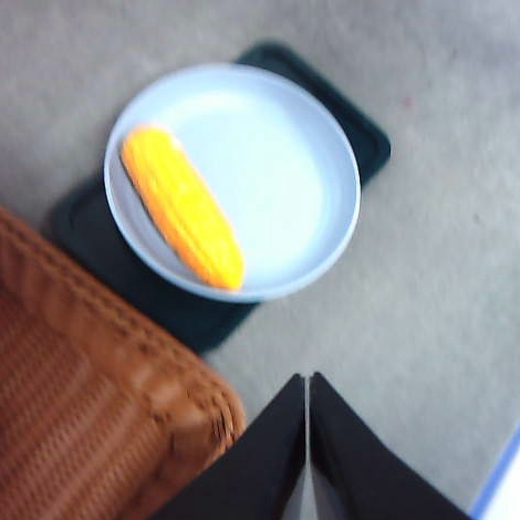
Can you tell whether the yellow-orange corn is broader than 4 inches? No.
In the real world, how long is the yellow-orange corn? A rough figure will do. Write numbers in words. Six inches.
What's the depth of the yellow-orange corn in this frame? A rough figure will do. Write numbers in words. Fifteen inches.
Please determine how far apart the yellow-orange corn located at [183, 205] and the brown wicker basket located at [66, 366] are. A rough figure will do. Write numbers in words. Six inches.
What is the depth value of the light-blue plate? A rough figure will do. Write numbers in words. Eighteen inches.
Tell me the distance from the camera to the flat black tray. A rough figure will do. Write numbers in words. Fifteen inches.
